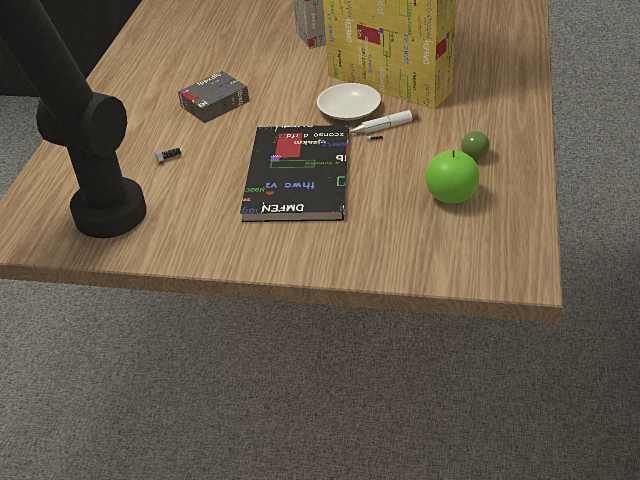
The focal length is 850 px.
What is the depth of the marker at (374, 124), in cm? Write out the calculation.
Real size ≈ 10.6 cm
Opposite edges: (349, 131), (417, 113)
Apparent size = sqrt((417 - 349)^2 + (131 - 113)^2) = 70 px
Depth = focal length * real size / apparent size = 850 * 10.6 / 70 = 128.7 cm
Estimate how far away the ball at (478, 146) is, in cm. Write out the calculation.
Real size ≈ 3.8 cm
Opposite edges: (464, 136), (487, 152)
Apparent size = sqrt((487 - 464)^2 + (152 - 136)^2) = 28 px
Depth = focal length * real size / apparent size = 850 * 3.8 / 28 = 115.4 cm
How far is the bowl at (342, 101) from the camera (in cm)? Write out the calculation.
Real size ≈ 9.5 cm
Opposite edges: (317, 101), (379, 101)
Apparent size = 379 - 317 = 62 px
Depth = focal length * real size / apparent size = 850 * 9.5 / 62 = 130.2 cm
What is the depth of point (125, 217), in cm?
110.5
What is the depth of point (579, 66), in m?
2.695
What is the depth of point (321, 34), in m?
1.446
